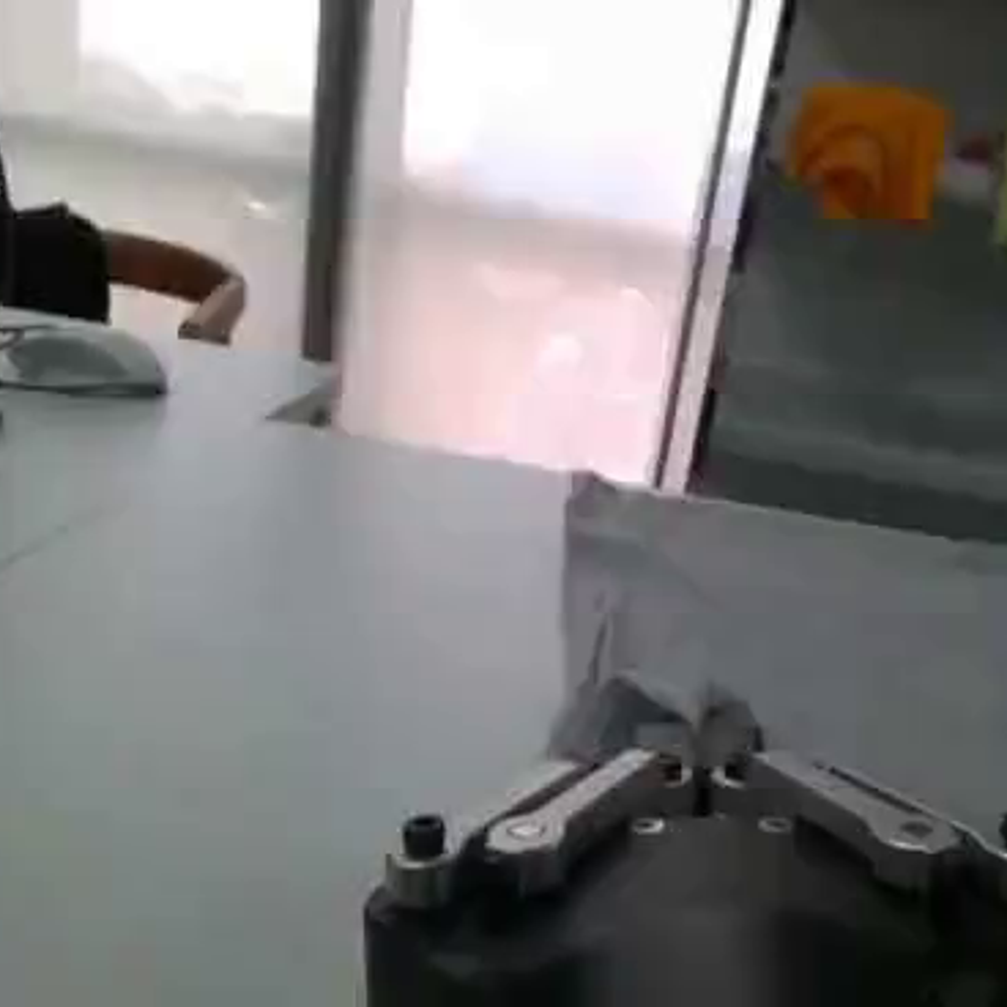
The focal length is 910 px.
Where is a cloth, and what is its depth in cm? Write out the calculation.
Pixel: (871, 129)
Endpoints: (789, 148), (942, 155)
Apparent size = √((942 − 789)² + (155 − 148)²) = 153 px
True size ≈ 18.0 cm
Distance from the camera = focal length × true size / apparent size = 910 × 18.0 / 153 = 107.1 cm
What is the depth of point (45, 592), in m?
0.373
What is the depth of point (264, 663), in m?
0.352
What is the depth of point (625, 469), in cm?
177.6
